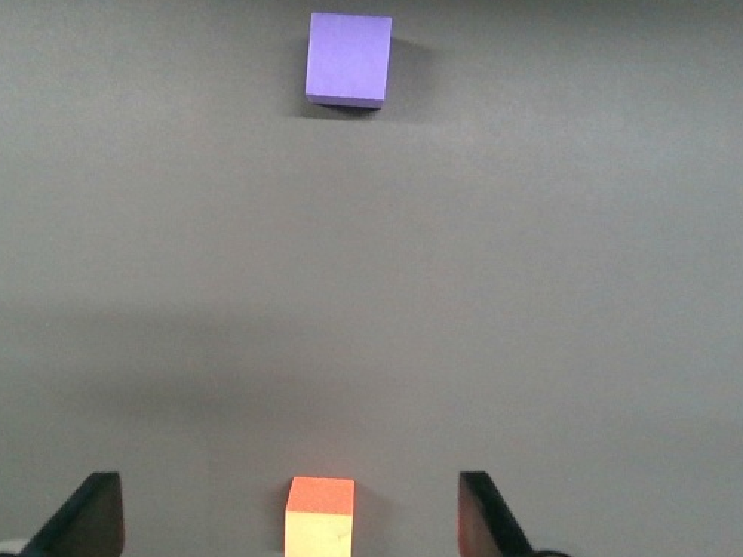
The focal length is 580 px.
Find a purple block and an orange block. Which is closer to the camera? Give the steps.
Purple block: at (347, 59), depth ≈ 43.9 cm
Orange block: at (319, 525), depth ≈ 51.3 cm
Compare the depths: 43.9 < 51.3
Answer: purple block
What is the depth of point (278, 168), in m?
0.514
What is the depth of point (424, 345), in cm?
53.3
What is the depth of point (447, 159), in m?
0.501
